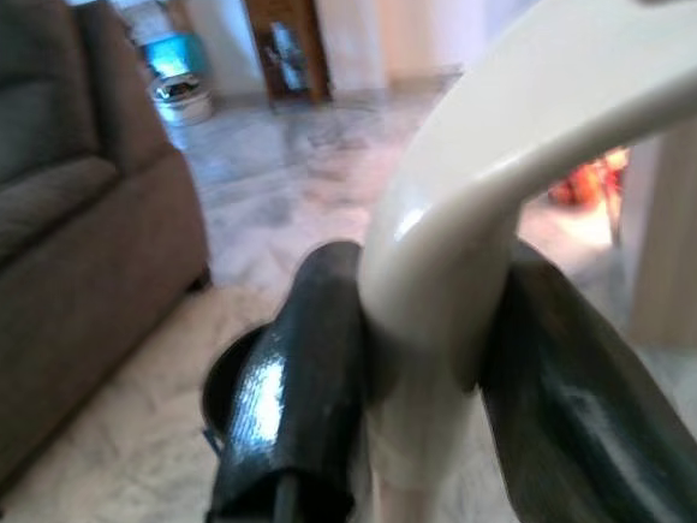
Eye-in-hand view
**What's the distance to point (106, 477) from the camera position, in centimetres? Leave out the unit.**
101.9

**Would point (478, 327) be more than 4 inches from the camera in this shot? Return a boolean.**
false

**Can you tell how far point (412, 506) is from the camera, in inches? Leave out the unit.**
4.6

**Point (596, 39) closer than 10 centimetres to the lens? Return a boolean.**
true

